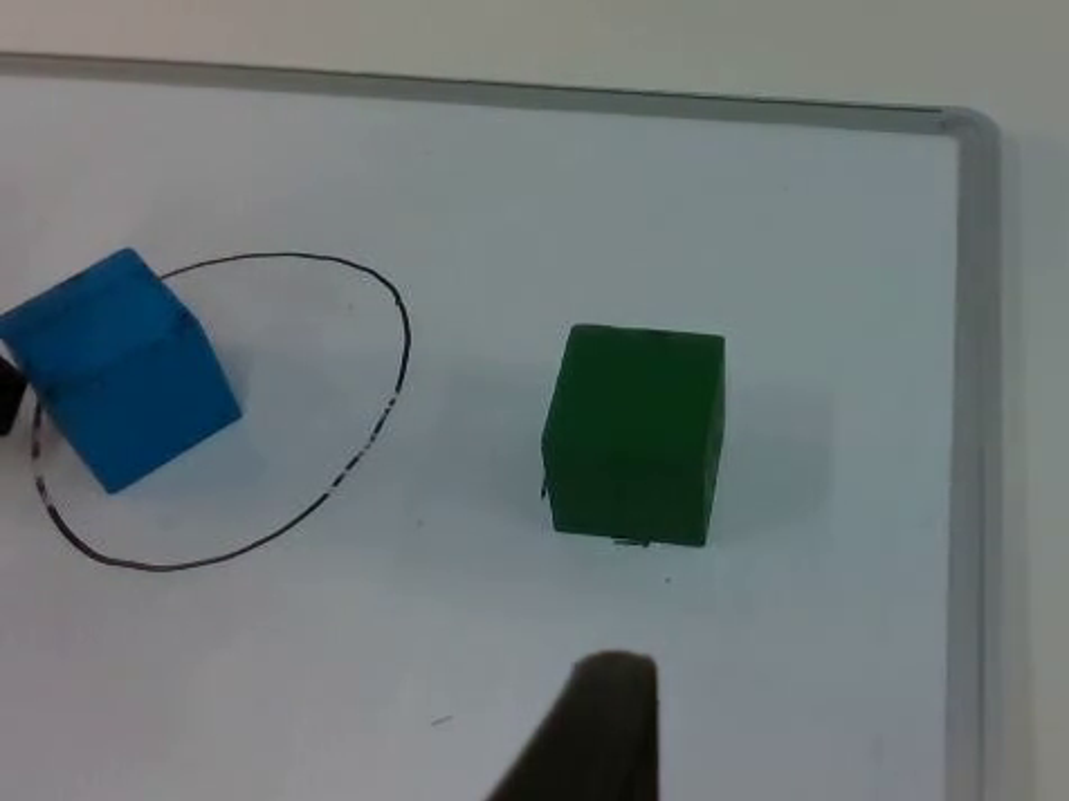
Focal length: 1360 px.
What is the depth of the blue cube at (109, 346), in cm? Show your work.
Physical size ≈ 6.6 cm
Endpoints: (68, 279), (175, 456)
Size in the image = √((175 - 68)² + (456 - 279)²) = 207 px
Depth = focal length × physical size / size in the image = 1360 × 6.6 / 207 = 43.4 cm
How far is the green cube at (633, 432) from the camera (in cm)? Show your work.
Physical size ≈ 6.7 cm
Endpoints: (624, 541), (642, 328)
Size in the image = √((642 - 624)² + (541 - 328)²) = 214 px
Depth = focal length × physical size / size in the image = 1360 × 6.7 / 214 = 42.6 cm
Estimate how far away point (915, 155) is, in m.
0.554
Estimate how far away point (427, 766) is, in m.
0.382
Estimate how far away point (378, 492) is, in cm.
44.7
